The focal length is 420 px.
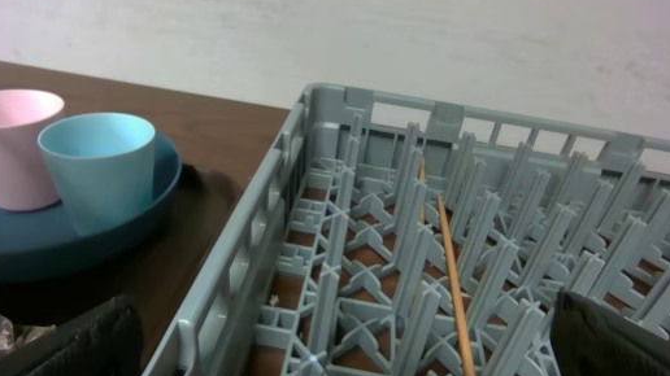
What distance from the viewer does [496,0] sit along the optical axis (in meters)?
0.507

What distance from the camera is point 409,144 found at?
1.390ft

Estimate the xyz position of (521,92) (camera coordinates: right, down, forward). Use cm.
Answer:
(25.0, -12.8, 55.8)

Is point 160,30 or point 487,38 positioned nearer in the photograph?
point 487,38

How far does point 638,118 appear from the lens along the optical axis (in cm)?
55.4

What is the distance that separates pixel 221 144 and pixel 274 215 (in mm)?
230

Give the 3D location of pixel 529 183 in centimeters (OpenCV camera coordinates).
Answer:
(19.8, -0.5, 42.7)

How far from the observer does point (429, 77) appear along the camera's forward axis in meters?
0.565

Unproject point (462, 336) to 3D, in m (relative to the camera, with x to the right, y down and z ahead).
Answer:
(0.084, 0.097, 0.276)

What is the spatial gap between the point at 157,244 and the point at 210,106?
0.293 m

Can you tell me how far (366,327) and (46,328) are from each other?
0.669 feet

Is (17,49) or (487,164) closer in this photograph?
(487,164)

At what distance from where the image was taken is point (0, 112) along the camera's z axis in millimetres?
340

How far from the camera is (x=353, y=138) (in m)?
0.417

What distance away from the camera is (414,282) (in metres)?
0.286

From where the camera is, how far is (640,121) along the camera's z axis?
0.556 metres

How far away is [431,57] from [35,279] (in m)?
0.484

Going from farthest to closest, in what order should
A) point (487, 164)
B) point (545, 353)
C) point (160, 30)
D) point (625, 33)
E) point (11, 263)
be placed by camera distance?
point (160, 30), point (625, 33), point (487, 164), point (545, 353), point (11, 263)

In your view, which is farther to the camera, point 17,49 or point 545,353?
point 17,49

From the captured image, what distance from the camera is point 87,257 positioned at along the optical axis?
286 millimetres

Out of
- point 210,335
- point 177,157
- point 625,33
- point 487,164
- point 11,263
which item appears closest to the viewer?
point 210,335

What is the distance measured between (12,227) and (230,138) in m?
0.246

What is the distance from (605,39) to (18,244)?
2.126 ft
